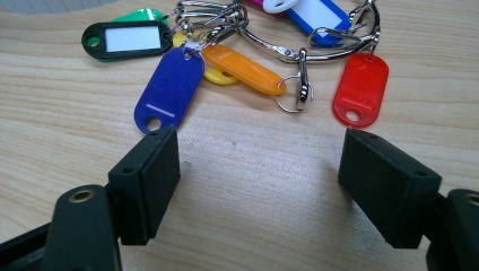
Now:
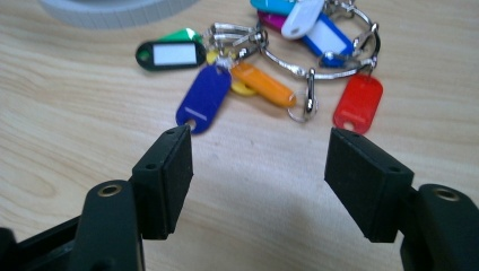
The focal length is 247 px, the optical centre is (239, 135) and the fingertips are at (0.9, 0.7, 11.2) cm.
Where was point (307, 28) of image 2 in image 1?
[293, 0]
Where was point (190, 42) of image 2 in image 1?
[152, 23]
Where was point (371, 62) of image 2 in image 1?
[372, 39]
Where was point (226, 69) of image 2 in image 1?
[198, 54]
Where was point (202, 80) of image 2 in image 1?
[168, 69]
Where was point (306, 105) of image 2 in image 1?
[299, 93]
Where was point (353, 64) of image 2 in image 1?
[350, 42]
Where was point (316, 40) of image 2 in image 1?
[305, 14]
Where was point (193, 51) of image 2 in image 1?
[157, 34]
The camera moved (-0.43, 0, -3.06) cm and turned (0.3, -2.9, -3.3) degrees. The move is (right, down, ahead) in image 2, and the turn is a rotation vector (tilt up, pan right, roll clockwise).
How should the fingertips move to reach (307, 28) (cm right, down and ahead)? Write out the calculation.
Same point in image 1: (293, 0)
Lens distortion: small
Without the rotation = (293, 0) rotated by (-0.3, 2.9, 3.3) degrees = (314, 4)
Parallax in y = 4 - 28 = -24 px
Pixels from centre = 4 - 135 = -131 px
Depth = (focal length * move down - pixels from centre * move ahead) / parallax = (247 * 0 - (-131) * (-3.06)) / (-24) = (0 - 400.86) / (-24) = -400.86 / (-24) = 16.7 cm
Right of the camera = (x - centre x) * depth / focal length = (307 - 239) * 16.7 / 247 = 4.6 cm
Down from the camera = (y - centre y) * depth / focal length = (28 - 135) * 16.7 / 247 = -7.2 cm
Offset = (right, down, depth) - fingertips = (4.6, -7.2, 16.7) - (0.9, 0.7, 11.2) = (3.7, -7.9, 5.5) cm
Between the fingers? no
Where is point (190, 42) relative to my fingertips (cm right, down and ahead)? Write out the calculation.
Same point in image 1: (152, 23)
Lens distortion: small
Without the rotation = (152, 23) rotated by (-0.3, 2.9, 3.3) degrees = (172, 22)
Parallax in y = 22 - 42 = -20 px
Pixels from centre = 22 - 135 = -113 px
Depth = (focal length * move down - pixels from centre * move ahead) / parallax = (247 * 0 - (-113) * (-3.06)) / (-20) = (0 - 345.78) / (-20) = -345.78 / (-20) = 17.3 cm
Right of the camera = (x - centre x) * depth / focal length = (190 - 239) * 17.3 / 247 = -3.4 cm
Down from the camera = (y - centre y) * depth / focal length = (42 - 135) * 17.3 / 247 = -6.5 cm
Offset = (right, down, depth) - fingertips = (-3.4, -6.5, 17.3) - (0.9, 0.7, 11.2) = (-4.3, -7.2, 6.1) cm
Between the fingers? no
